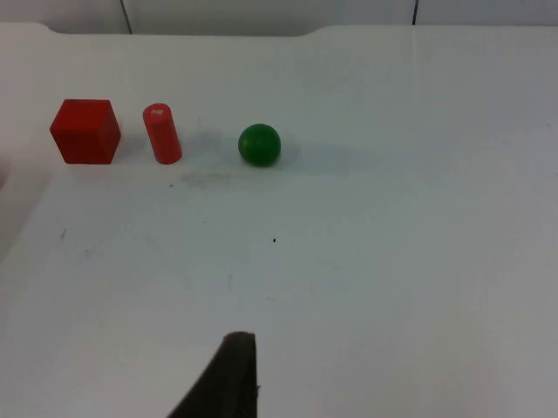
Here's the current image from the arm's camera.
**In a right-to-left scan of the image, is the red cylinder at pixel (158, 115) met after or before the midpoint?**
after

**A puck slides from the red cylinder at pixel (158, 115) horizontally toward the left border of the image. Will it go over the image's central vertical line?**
no

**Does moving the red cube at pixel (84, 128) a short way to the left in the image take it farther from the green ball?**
yes

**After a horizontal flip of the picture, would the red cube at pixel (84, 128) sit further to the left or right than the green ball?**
right

